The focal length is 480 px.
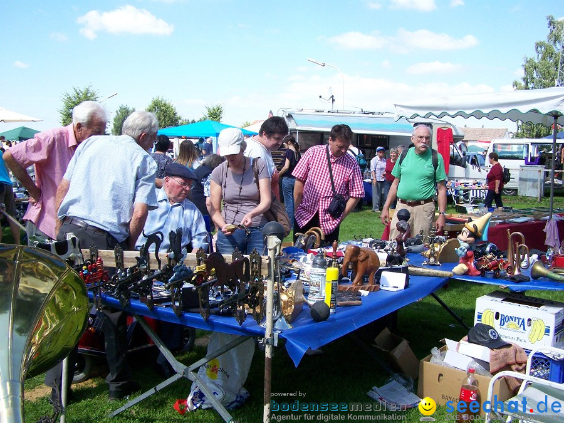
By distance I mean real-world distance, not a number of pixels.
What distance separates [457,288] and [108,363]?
4114mm

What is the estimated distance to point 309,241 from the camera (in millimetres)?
3564

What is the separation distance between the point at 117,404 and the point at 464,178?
46.6ft

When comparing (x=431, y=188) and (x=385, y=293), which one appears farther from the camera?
(x=431, y=188)

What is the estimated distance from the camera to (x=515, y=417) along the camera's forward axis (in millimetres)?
2100

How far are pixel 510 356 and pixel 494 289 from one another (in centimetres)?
315

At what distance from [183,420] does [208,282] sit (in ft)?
3.28

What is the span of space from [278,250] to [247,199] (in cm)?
132

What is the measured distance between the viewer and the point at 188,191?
11.0 feet

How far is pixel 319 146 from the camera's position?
4.39m

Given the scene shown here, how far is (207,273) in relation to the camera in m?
2.26

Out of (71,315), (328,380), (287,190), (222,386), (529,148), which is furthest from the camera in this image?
(529,148)

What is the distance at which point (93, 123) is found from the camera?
122 inches

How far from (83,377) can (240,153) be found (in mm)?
1833

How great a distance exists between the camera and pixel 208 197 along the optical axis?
11.9 ft

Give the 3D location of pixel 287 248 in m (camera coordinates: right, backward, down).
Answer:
(0.04, -3.59, 0.28)

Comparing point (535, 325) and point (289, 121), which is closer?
point (535, 325)

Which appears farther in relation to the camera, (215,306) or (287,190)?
(287,190)

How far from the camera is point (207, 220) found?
5051 millimetres

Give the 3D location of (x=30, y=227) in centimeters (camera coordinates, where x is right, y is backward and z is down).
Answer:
(-168, -318, 10)

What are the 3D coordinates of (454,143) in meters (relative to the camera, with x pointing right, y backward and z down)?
(5.89, -16.23, -2.31)

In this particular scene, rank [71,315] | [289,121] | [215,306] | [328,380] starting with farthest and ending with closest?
[289,121] → [328,380] → [215,306] → [71,315]

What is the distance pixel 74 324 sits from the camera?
3.72 feet
